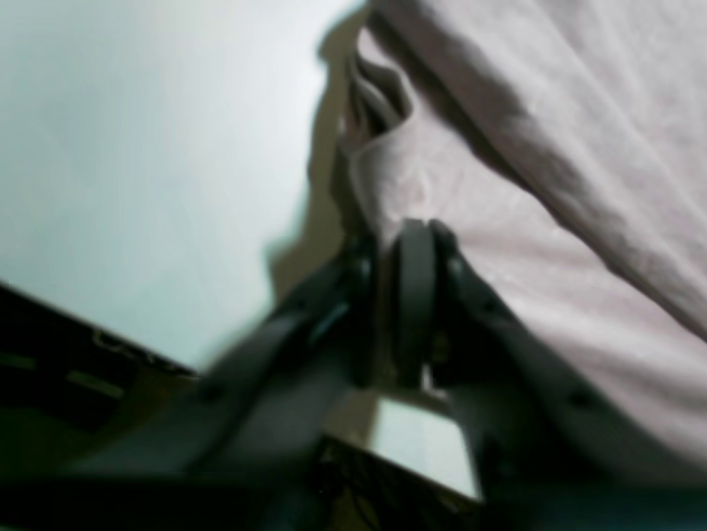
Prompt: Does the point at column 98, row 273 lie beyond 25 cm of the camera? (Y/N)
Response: N

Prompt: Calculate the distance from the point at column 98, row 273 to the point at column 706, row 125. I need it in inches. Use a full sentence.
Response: Measured point to point, the point at column 98, row 273 and the point at column 706, row 125 are 9.4 in apart.

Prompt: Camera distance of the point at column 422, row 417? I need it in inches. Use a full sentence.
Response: The point at column 422, row 417 appears at a camera distance of 4.9 in.

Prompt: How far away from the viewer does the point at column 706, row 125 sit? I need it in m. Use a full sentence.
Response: In this image, the depth of the point at column 706, row 125 is roughly 0.165 m.

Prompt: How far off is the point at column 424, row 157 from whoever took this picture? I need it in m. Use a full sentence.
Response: The point at column 424, row 157 is at a depth of 0.123 m.

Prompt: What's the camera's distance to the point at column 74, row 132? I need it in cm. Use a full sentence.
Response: Looking through the camera, the point at column 74, row 132 is about 10.0 cm away.

